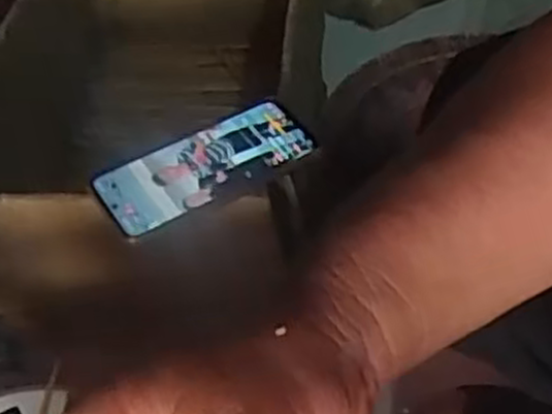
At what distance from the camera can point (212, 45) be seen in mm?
1033

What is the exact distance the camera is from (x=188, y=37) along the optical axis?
3.355 ft

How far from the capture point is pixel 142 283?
2.328 feet

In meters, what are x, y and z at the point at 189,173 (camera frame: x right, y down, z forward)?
(-0.063, -0.024, 0.623)

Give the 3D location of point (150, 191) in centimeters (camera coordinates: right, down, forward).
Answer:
(-9.0, -1.1, 61.4)

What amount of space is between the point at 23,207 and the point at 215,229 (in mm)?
146

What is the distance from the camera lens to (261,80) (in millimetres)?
1053

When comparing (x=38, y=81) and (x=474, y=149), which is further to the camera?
(x=38, y=81)

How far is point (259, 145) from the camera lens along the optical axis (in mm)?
634

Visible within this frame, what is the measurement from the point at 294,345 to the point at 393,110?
68.2 centimetres

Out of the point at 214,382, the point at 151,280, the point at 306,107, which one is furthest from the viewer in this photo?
the point at 306,107

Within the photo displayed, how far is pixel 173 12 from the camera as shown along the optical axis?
100.0 cm

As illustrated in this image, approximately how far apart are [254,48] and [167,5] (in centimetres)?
11.4

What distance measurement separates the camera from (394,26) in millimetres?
1133

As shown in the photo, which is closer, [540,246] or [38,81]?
[540,246]

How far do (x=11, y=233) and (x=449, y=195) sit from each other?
475 millimetres

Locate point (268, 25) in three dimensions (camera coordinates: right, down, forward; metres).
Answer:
(-0.007, -0.220, 1.006)

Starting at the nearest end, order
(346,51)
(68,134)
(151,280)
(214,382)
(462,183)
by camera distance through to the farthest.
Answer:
(214,382) → (462,183) → (151,280) → (68,134) → (346,51)

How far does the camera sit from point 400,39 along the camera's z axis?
1156 mm

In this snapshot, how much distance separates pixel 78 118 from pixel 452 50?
1.327 feet

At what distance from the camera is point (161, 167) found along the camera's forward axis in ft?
2.066

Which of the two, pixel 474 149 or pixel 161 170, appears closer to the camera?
pixel 474 149

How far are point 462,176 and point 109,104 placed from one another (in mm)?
684
